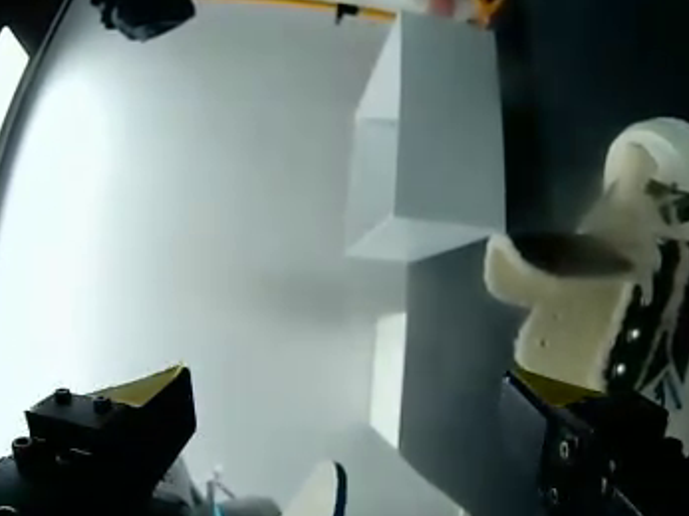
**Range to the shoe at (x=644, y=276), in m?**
0.175

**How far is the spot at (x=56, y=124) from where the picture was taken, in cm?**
160.1

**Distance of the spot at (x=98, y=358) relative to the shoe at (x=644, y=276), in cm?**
180.0

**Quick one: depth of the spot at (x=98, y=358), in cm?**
148.6

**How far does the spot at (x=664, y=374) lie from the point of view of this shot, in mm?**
174

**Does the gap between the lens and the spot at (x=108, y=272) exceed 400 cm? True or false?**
False

